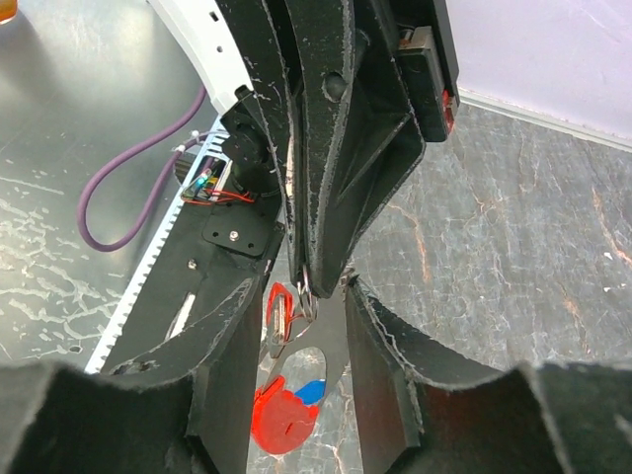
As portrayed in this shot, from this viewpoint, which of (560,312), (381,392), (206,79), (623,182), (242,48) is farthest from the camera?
(623,182)

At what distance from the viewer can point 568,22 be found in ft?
1.841

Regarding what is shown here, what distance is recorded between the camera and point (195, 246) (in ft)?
1.482

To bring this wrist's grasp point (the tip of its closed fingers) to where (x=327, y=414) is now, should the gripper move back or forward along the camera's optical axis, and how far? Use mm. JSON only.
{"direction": "forward", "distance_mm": 249}

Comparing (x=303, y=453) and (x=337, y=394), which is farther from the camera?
(x=337, y=394)

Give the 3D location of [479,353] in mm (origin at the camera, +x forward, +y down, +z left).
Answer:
(444, 120, -170)

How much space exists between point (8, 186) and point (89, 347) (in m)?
0.211

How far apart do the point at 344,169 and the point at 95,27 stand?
0.589 m

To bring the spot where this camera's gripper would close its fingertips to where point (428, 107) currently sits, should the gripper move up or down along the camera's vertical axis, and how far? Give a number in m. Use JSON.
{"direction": "up", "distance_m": 0.069}

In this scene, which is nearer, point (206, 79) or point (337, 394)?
point (206, 79)

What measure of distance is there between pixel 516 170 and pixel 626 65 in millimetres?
219

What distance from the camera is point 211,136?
0.525m

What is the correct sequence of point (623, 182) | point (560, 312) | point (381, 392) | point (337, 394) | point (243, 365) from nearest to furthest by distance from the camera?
point (381, 392)
point (243, 365)
point (337, 394)
point (560, 312)
point (623, 182)

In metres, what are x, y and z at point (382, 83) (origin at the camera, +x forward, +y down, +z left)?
(0.160, -0.057, -0.025)

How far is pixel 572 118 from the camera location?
684 mm

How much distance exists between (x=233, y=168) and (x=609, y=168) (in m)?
0.507

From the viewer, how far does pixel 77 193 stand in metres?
0.465

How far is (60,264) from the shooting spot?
0.426 metres

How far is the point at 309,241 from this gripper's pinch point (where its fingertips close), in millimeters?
20

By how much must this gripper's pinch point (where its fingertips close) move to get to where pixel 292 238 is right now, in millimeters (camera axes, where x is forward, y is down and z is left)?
(16, -17, 5)

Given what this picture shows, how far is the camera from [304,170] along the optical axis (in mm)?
157

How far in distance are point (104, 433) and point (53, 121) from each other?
0.570 m

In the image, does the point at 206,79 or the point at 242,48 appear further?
the point at 206,79

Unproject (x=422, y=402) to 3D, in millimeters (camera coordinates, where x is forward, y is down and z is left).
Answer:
(50, 19, -12)

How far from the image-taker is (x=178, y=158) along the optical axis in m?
0.502

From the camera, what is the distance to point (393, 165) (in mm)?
186

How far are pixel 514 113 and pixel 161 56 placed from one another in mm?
500
